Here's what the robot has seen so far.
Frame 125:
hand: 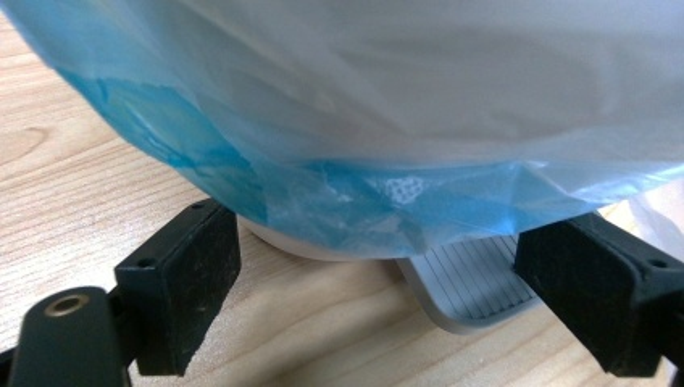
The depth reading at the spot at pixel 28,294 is 109 millimeters.
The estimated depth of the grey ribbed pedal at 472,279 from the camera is 93 millimeters.
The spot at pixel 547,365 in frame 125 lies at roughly 116 millimeters from the camera.
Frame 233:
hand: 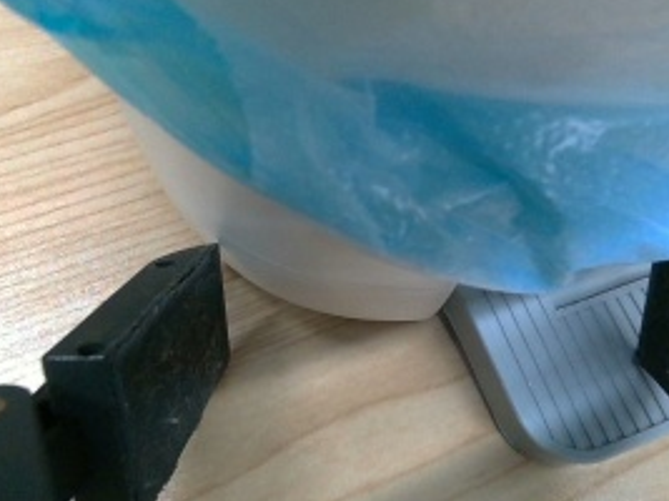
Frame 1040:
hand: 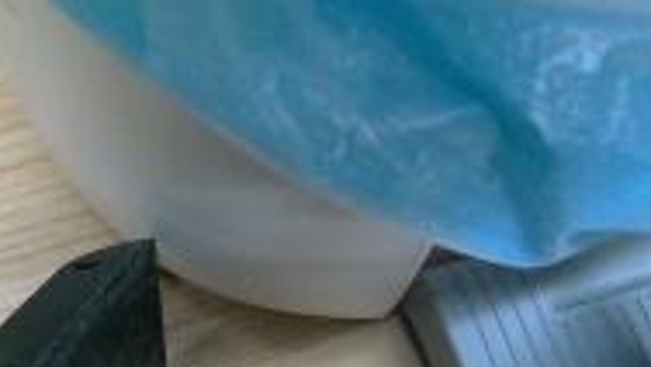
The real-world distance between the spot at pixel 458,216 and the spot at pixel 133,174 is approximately 39 millimeters.
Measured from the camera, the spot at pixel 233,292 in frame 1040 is 104 millimeters away.
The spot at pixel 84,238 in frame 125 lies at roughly 120 millimeters from the camera.
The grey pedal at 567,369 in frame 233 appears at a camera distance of 101 millimeters.
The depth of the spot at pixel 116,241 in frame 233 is 119 millimeters.
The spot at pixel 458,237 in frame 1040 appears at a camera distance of 84 millimeters.
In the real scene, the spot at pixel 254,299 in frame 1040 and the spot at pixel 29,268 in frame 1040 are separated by 35 millimeters, point to point.
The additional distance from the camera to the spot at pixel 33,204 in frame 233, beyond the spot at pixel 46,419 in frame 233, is 58 millimeters.
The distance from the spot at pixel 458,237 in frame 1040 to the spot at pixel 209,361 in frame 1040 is 44 millimeters.
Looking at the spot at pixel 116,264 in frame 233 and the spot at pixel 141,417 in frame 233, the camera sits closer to the spot at pixel 141,417 in frame 233.
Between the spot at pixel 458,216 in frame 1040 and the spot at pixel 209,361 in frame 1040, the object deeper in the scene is the spot at pixel 209,361 in frame 1040.
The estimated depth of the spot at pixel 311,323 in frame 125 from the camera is 115 millimeters.
